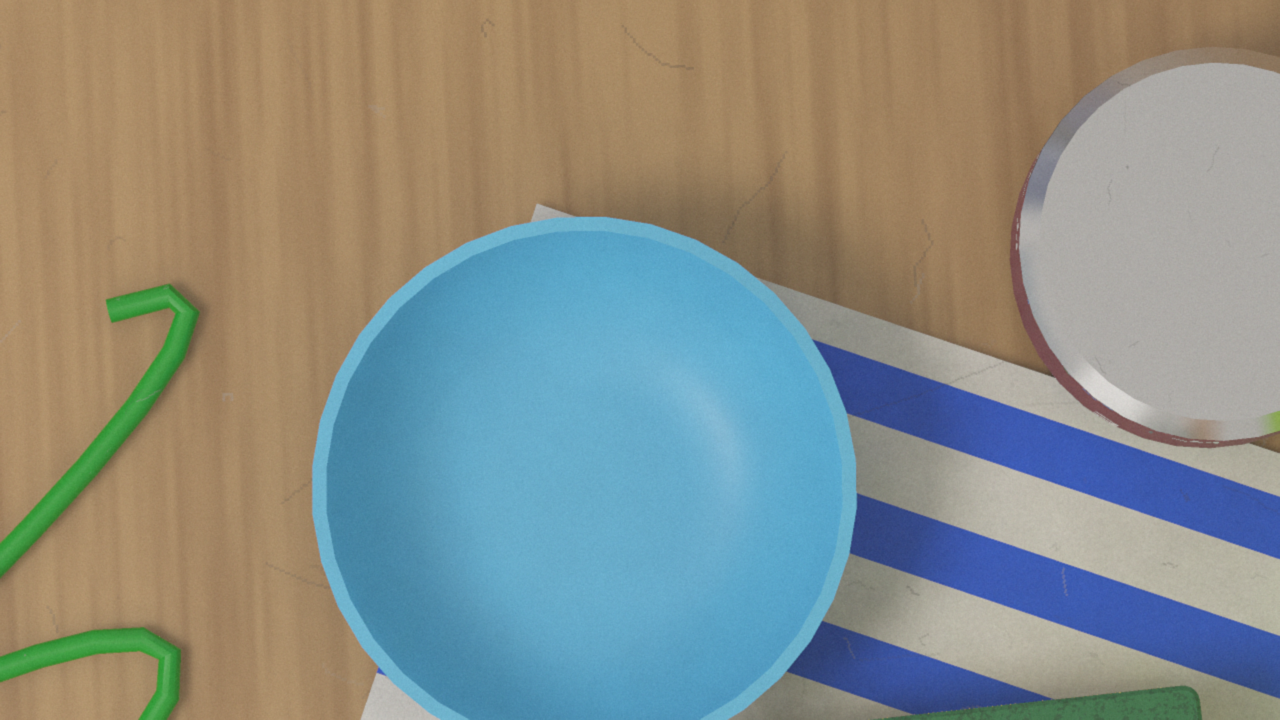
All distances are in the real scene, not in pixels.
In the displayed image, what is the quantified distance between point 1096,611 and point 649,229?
0.132m

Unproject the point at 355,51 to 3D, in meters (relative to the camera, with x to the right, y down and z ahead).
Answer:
(-0.063, -0.069, 1.103)

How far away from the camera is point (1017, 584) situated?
1.091 meters

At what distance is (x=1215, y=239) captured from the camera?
1062 millimetres

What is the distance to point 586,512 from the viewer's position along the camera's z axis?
108.8 cm

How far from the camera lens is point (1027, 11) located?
110.3 cm

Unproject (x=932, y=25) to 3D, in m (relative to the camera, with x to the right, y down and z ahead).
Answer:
(0.065, -0.074, 1.103)

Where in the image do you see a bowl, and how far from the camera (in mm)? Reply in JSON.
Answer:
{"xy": [584, 480], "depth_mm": 1089}

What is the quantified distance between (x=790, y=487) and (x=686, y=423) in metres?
0.028

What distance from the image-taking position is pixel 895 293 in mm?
1098

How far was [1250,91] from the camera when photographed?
106.4 cm

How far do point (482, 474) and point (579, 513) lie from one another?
2.3 cm

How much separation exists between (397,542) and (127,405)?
2.67 inches

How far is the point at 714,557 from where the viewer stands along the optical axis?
3.568ft

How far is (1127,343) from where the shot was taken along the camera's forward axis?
3.478ft
